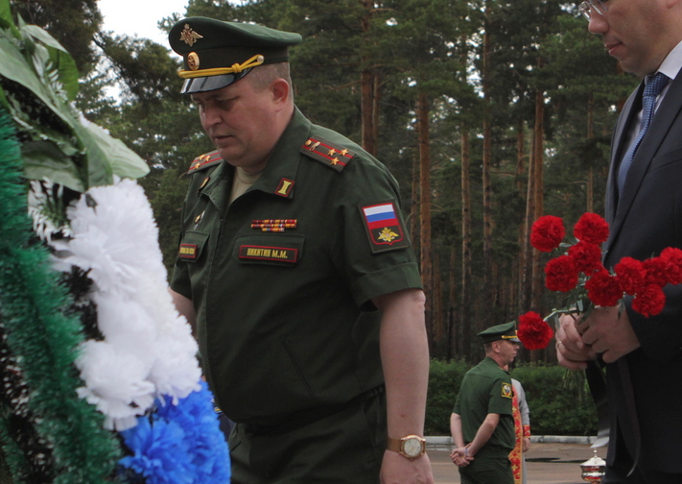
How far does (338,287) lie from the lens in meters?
3.08

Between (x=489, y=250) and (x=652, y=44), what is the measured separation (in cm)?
3106

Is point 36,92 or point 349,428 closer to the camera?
point 36,92

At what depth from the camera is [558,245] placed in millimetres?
2435

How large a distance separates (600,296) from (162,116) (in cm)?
3448

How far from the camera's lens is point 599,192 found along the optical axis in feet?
127

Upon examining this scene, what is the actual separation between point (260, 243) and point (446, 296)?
54.1 metres

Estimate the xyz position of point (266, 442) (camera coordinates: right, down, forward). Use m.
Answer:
(-0.20, 0.55, 2.98)

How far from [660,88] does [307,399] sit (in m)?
1.19

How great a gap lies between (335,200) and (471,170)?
39.8 m

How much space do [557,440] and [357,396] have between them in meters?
21.6

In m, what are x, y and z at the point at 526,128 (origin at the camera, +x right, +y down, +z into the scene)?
(6.72, -4.13, 39.94)

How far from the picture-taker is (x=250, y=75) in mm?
3170

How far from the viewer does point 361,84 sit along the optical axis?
29.5 meters

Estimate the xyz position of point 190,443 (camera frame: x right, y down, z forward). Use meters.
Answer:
(-0.22, 0.29, 1.59)

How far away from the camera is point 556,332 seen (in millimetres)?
2663

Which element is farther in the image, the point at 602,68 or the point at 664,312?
the point at 602,68

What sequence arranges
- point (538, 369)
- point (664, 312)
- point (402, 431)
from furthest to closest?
point (538, 369)
point (402, 431)
point (664, 312)

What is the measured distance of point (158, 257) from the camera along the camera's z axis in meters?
1.69

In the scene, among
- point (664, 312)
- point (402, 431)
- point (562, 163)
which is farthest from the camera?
point (562, 163)

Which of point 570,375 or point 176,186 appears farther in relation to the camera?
point 176,186

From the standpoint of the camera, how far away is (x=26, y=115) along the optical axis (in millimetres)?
1622

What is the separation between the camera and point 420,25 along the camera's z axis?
2512 cm
